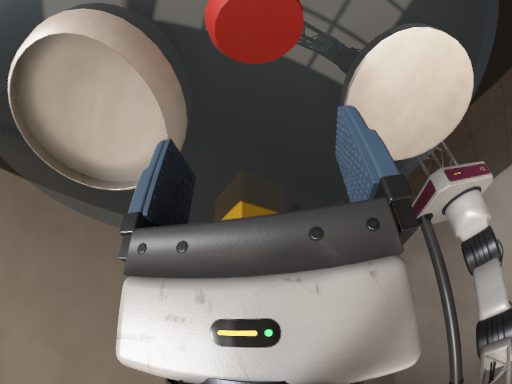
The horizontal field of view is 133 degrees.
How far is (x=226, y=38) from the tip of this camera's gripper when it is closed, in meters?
0.111

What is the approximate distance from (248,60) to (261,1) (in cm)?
6.2

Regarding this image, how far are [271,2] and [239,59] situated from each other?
63 millimetres

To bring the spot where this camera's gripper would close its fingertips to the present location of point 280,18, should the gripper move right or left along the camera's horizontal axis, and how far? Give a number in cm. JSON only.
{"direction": "right", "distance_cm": 2.0}

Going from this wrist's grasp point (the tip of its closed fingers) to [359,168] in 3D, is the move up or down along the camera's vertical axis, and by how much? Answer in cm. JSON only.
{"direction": "down", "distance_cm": 1.8}

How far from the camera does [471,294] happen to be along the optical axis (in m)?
1.531

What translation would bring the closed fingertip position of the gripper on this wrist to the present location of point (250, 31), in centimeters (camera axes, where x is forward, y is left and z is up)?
(2.7, 0.5, 11.0)

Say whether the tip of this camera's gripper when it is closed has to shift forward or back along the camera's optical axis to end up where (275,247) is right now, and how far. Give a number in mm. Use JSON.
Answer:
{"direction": "back", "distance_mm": 66}

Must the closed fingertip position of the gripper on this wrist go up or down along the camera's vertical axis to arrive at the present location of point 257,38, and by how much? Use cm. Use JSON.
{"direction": "up", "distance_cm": 10.8}

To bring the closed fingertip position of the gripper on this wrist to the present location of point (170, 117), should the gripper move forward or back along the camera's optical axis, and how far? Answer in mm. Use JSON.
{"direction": "forward", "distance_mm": 123}

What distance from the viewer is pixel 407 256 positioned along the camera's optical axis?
2.537 metres

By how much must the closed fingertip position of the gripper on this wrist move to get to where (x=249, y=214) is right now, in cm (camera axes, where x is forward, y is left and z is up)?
(35.2, 1.5, -7.7)

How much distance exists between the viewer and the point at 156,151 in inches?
4.55

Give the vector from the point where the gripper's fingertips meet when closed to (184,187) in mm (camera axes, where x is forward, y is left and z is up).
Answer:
(1, 44, -25)

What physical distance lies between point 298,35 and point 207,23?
83mm

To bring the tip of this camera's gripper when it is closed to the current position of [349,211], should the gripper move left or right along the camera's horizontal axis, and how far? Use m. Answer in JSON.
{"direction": "right", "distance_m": 0.028}

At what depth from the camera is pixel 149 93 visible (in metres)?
0.261

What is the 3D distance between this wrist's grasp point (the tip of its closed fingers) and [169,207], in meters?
0.061

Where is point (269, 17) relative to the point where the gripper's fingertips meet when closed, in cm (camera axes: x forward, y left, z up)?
(1.7, -1.1, 11.9)

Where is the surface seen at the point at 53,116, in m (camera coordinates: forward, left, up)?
(0.257, 0.356, 0.133)
